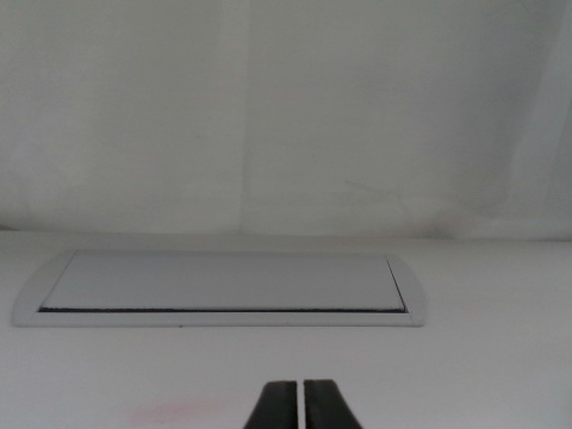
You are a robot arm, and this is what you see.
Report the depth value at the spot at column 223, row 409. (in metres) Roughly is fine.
Estimated at 0.36 metres.
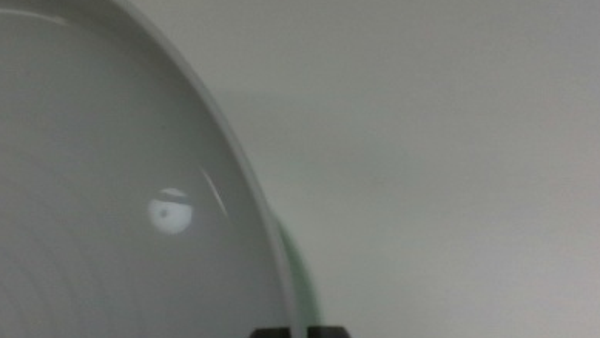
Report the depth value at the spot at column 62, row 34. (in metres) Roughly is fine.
Estimated at 0.14 metres.
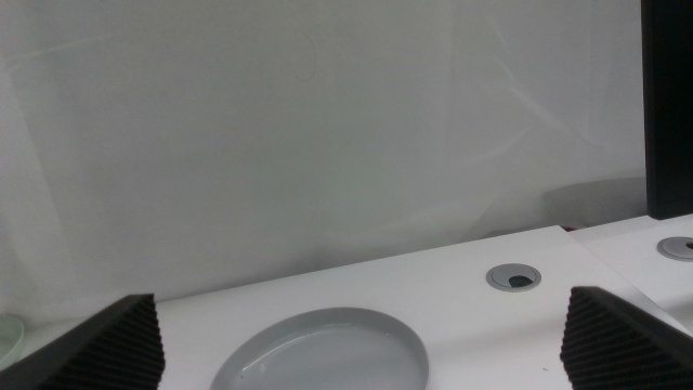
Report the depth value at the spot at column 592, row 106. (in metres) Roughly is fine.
Estimated at 0.64 metres.
